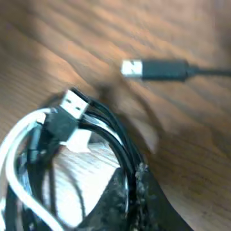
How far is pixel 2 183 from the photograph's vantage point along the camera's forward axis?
0.498 feet

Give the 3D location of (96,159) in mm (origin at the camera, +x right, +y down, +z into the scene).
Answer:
(-12, 29, 138)

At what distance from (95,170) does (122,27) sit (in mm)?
101

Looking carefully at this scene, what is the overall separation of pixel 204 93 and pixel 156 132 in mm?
39

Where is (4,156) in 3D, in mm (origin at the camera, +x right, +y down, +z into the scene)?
(-78, 29, 151)

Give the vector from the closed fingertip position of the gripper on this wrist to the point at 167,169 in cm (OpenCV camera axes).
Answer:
(2.6, -0.1, 3.2)

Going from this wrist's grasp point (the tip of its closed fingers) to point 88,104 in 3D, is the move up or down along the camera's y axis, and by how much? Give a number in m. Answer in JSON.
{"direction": "up", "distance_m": 0.041}

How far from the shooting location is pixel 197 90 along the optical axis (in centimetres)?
12.9

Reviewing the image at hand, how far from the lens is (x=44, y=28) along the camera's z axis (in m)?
0.163

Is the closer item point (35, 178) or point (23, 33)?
point (35, 178)

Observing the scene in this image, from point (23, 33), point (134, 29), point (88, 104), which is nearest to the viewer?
point (88, 104)

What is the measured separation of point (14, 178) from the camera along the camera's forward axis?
0.133 metres

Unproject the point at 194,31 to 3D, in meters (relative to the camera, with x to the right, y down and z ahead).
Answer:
(0.052, -0.056, 0.135)

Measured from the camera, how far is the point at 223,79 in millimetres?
126

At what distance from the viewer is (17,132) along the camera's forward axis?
0.140 m

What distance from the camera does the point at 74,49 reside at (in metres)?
0.154

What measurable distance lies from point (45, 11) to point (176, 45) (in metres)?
0.105

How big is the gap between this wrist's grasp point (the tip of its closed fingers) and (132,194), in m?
0.005

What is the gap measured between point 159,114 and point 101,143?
4.3 centimetres

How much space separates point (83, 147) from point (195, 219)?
81 millimetres

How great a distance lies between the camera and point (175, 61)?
133 millimetres

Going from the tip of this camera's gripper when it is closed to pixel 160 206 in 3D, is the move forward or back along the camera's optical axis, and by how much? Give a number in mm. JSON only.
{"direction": "back", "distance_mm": 31}

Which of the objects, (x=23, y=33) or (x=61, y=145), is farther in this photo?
(x=23, y=33)

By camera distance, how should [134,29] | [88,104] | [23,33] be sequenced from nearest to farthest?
[88,104], [134,29], [23,33]

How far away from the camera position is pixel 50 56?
15.8cm
